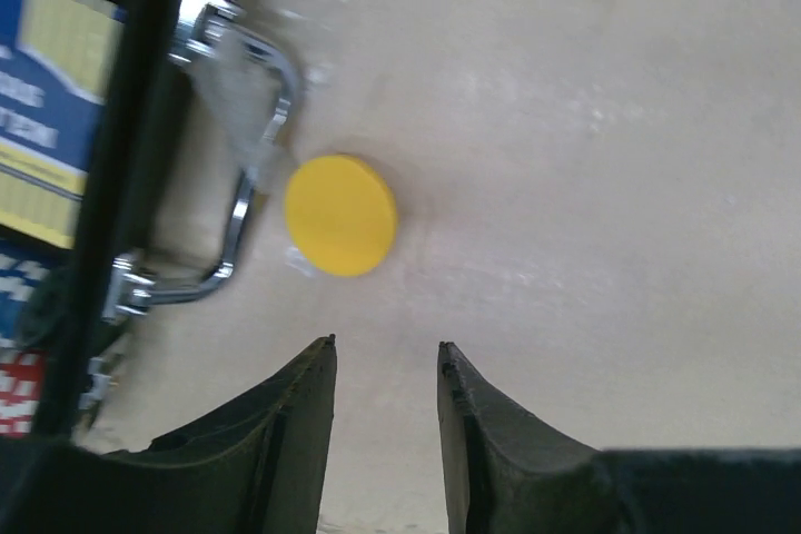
Q1. Confirm or deny: the yellow disc located at (340, 216) is wider than 0.8 inches.
A1. yes

Q2. What distance separates the yellow disc located at (340, 216) from the camera in inches?
A2. 7.7 inches

